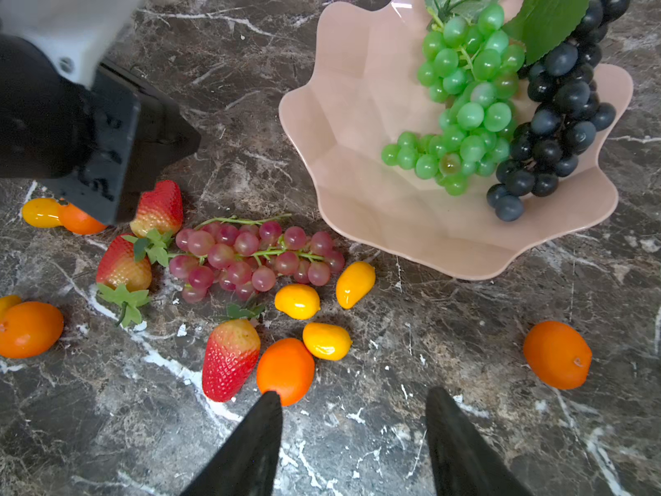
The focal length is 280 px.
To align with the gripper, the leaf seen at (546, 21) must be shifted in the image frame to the left.
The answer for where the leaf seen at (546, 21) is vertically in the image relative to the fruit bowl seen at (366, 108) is up.
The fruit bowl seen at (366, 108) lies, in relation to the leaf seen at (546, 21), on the left side of it in the image.
